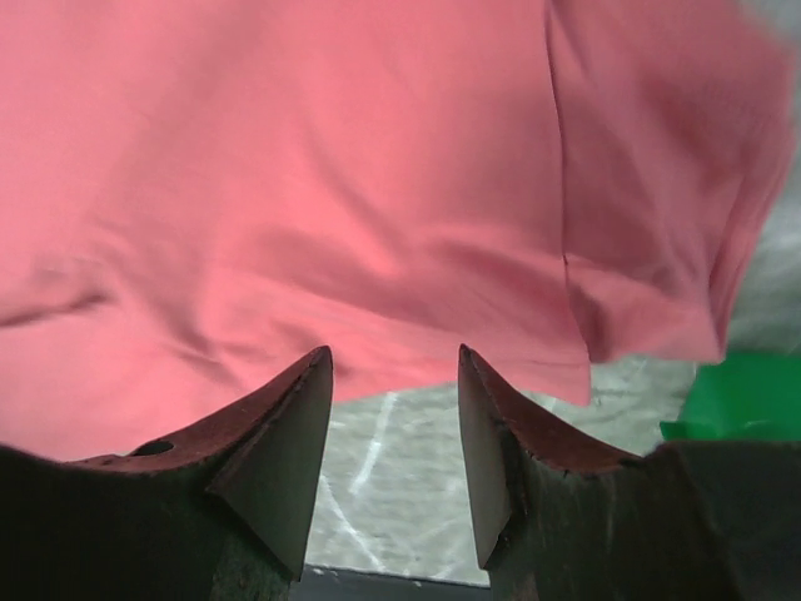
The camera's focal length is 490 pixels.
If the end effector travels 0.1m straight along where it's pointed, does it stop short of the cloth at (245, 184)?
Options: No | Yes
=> No
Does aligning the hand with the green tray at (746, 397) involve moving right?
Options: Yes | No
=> Yes
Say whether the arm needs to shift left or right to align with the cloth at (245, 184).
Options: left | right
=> left
